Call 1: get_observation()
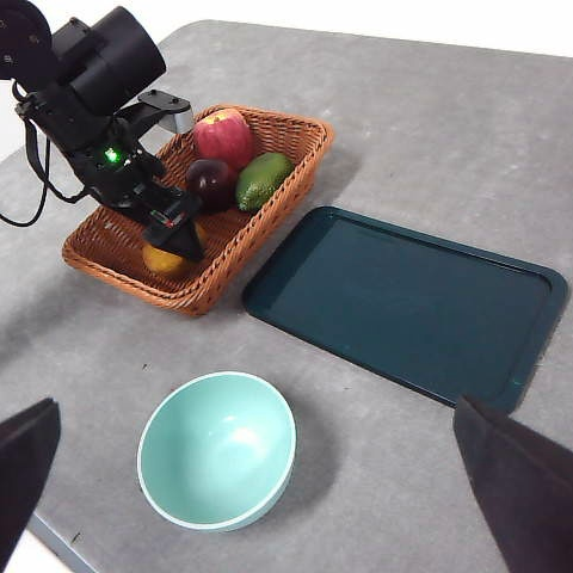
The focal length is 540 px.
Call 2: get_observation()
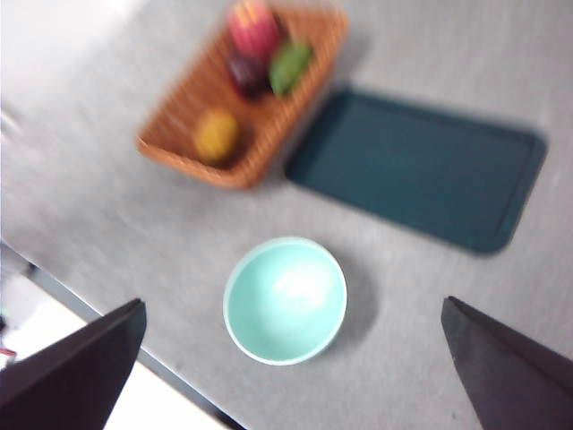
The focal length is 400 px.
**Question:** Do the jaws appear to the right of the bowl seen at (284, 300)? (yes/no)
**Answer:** Yes.

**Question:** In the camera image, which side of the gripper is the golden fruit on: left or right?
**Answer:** left

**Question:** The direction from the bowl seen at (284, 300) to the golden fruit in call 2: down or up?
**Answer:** up

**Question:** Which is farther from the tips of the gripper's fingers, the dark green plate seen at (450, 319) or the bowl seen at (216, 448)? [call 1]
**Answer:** dark green plate

